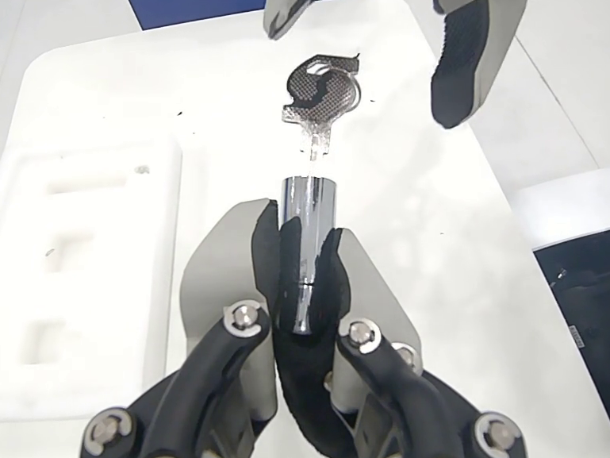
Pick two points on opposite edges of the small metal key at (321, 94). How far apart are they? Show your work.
True size ~ 3.4 cm
Edges: (319, 156), (323, 55)
Size in pixels = sqrt((323 - 319)**2 + (156 - 55)**2) = 101 px
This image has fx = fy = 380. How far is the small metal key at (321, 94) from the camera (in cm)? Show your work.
Distance = focal length * true size / size in pixels = 380 * 3.4 / 101 = 12.8 cm
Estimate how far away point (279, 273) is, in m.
0.112
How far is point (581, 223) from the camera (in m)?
0.666
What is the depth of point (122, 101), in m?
0.520
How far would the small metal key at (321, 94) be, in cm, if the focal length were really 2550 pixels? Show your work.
Distance = focal length * true size / size in pixels = 2550 * 3.4 / 101 = 85.8 cm
